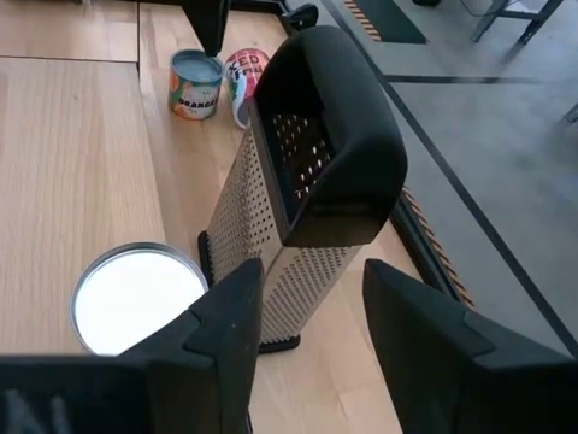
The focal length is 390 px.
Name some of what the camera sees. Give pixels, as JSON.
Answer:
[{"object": "grater", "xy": [307, 181]}]

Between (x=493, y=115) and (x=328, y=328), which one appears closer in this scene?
(x=328, y=328)

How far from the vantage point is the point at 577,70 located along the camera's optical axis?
3.068m

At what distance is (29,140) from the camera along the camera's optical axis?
344 millimetres

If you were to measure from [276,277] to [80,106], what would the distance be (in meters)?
0.293

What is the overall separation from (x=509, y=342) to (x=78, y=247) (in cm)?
31.0

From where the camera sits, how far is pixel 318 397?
13.07 inches

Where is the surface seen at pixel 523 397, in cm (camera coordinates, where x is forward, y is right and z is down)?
(5.0, 3.0, 2.3)

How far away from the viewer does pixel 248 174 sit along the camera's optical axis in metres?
0.258

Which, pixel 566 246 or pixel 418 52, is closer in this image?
pixel 566 246

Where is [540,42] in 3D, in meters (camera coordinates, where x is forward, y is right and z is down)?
(3.195, 2.024, -1.403)

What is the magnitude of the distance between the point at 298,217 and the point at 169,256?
0.260 feet

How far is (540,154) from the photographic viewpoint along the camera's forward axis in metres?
2.278

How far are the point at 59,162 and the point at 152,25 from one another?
331 mm

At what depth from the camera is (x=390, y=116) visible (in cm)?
17.4

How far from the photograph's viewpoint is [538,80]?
2821 millimetres

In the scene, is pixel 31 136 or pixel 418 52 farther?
pixel 418 52

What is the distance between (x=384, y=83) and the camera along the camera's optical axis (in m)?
2.246
